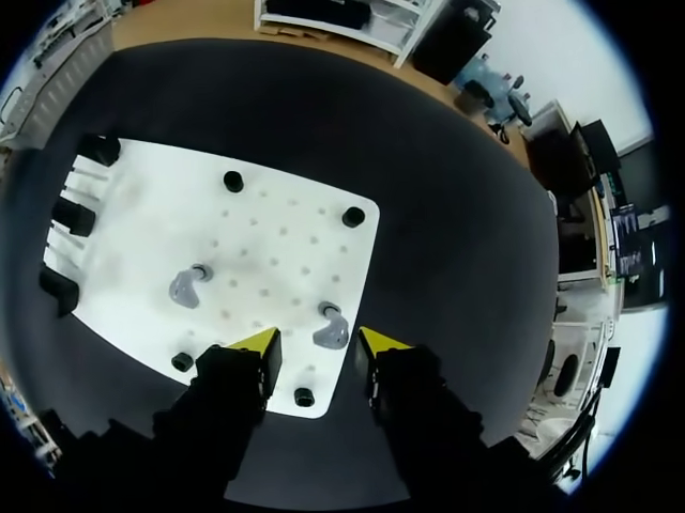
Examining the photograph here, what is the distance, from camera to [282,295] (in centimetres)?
13.6

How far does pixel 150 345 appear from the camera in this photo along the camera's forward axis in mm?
109

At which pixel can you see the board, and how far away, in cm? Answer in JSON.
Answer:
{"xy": [277, 231], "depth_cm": 14.1}

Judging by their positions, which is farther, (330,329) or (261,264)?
(261,264)

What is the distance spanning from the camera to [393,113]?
0.609 feet

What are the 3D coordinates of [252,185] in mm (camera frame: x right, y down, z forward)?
(-50, -43, 141)

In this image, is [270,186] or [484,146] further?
[484,146]

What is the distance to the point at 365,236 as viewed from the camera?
0.502ft

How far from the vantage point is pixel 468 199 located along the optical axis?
0.190 m

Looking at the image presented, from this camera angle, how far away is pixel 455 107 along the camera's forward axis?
134.4 centimetres

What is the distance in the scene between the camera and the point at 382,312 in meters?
0.153

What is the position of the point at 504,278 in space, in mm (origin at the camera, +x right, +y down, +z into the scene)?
(192, 31, 190)

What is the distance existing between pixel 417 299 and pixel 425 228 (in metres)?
0.058

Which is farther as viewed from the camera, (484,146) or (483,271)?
(484,146)

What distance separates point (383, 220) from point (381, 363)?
11.0 centimetres

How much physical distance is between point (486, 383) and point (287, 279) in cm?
23.6

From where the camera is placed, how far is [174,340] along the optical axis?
115 mm

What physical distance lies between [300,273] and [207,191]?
84mm
